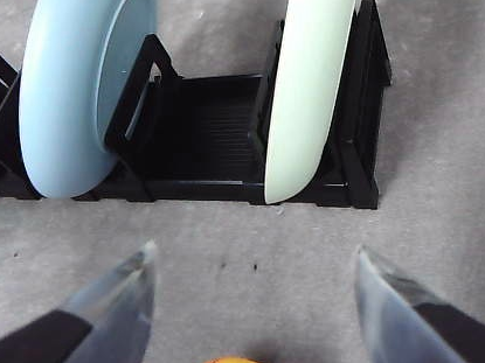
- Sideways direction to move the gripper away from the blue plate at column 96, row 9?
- Right
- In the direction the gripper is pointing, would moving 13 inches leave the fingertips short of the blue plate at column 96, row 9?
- No
